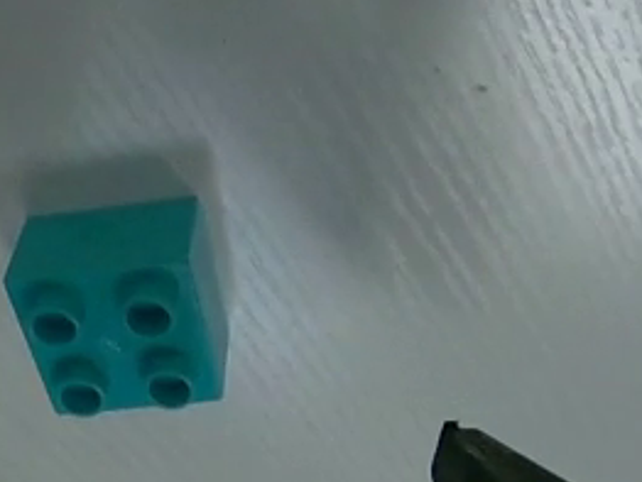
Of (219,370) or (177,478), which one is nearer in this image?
(219,370)

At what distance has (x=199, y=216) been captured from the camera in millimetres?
167

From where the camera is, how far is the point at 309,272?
177mm

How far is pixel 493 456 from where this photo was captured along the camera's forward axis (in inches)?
4.98

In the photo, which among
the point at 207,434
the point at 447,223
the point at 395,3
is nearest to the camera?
the point at 395,3

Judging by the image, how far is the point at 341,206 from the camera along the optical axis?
17.0 centimetres

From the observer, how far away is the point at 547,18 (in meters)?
0.152

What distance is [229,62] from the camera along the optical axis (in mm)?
154

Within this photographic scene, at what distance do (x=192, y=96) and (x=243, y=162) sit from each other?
0.048 ft

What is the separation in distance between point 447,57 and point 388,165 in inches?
0.81

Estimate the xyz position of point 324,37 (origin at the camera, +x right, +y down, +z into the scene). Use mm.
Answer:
(0, -31, 152)

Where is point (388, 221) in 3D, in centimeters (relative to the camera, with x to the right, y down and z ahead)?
(1.1, -0.3, 17.2)

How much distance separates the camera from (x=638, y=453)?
0.205m

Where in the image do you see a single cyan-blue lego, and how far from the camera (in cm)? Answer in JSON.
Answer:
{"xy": [118, 307], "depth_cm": 15.6}

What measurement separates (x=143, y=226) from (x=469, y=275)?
0.195 feet

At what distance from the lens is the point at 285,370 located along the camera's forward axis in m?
0.191

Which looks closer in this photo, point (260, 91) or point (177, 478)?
point (260, 91)

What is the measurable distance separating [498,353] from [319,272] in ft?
0.130
